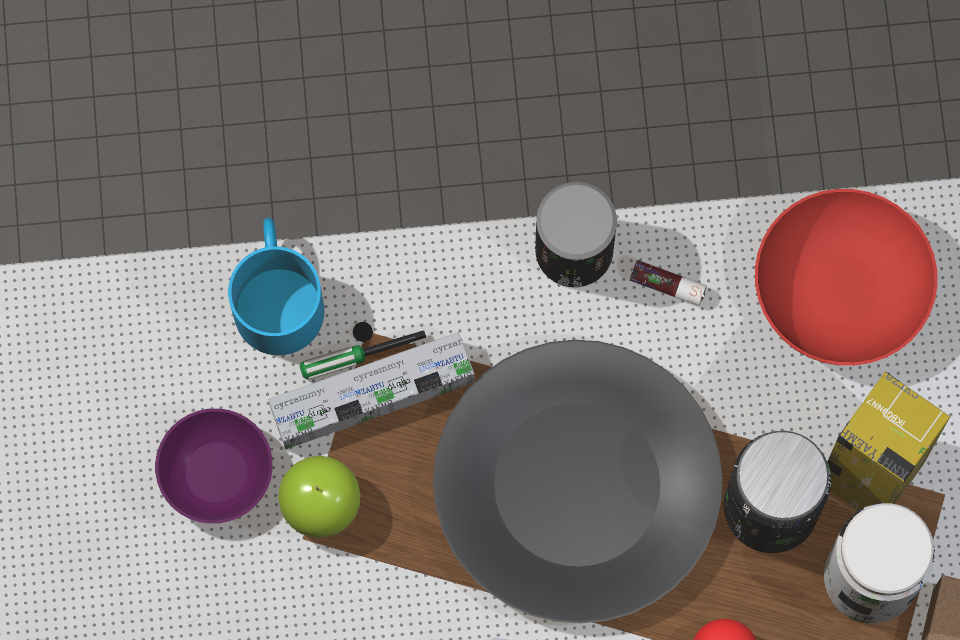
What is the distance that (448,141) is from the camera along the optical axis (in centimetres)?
431.1

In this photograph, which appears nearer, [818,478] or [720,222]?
[818,478]

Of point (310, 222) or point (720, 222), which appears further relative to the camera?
point (310, 222)

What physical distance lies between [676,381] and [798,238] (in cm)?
18.4

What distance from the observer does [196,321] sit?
11.190 feet

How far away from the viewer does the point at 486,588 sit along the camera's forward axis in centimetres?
332.2

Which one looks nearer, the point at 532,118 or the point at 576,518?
the point at 576,518

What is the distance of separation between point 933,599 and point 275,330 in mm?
663

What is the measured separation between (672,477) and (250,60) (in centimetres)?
116.7

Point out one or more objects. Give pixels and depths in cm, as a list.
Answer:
- battery (668, 283): 339.7 cm
- bowl (846, 277): 341.4 cm

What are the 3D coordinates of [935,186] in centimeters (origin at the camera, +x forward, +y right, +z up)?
(344.0, 43.4, 12.7)

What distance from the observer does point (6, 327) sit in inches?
134.25

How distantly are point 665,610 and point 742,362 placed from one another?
0.248 metres

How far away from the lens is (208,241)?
4.282 m

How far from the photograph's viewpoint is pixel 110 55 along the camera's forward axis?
14.235 feet

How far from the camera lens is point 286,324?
3.405 meters

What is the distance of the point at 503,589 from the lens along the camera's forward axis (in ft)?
10.909

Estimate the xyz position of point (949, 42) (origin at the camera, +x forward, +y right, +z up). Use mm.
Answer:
(4338, 564, 333)
